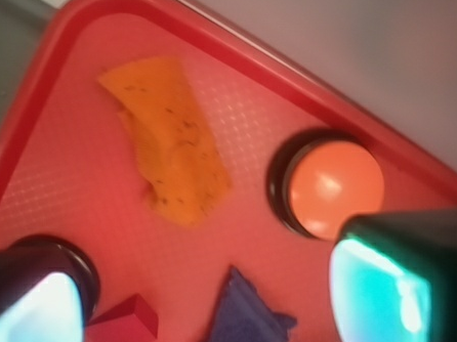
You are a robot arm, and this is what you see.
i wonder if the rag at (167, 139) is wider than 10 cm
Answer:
nope
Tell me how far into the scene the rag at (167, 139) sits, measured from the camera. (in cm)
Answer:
20.2 cm
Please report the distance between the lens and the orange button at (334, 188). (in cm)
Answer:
24.2 cm
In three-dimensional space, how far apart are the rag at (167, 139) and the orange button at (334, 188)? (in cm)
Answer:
12.7 cm
